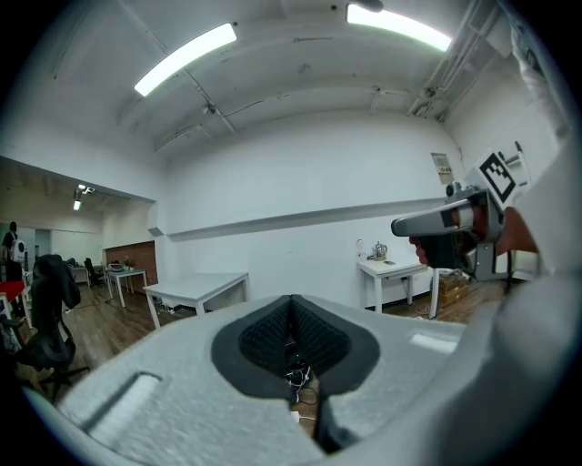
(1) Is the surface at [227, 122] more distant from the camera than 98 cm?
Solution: Yep.
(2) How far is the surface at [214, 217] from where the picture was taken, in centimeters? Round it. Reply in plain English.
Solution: In this image, the depth of the surface at [214, 217] is roughly 193 cm.
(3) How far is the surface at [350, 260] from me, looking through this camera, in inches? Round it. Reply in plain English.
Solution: The camera sees the surface at [350, 260] at a depth of 68 in.
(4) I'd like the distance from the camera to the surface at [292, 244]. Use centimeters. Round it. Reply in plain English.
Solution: The surface at [292, 244] is at a depth of 187 cm.
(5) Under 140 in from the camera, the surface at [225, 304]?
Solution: Yep.
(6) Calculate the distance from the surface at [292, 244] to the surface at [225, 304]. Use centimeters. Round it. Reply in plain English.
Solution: The surface at [292, 244] and the surface at [225, 304] sit about 152 cm from each other.
